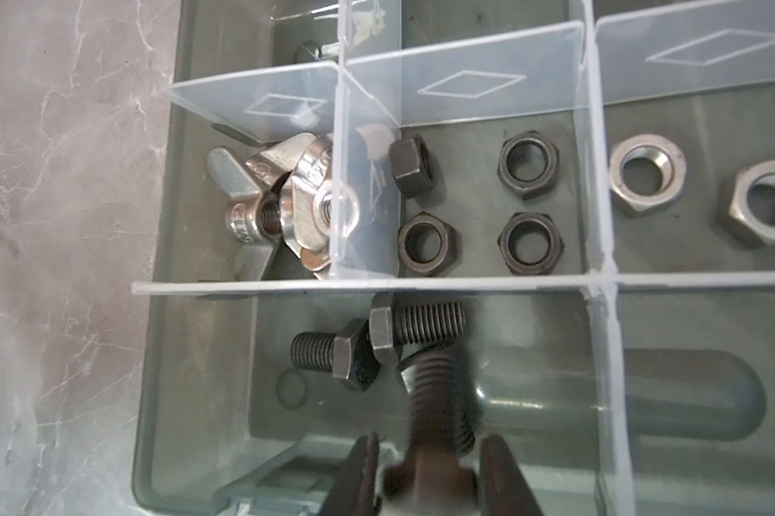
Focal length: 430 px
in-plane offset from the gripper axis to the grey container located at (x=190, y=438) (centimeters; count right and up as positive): [-8.5, -5.0]
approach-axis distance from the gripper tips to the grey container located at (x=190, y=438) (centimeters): 4.3
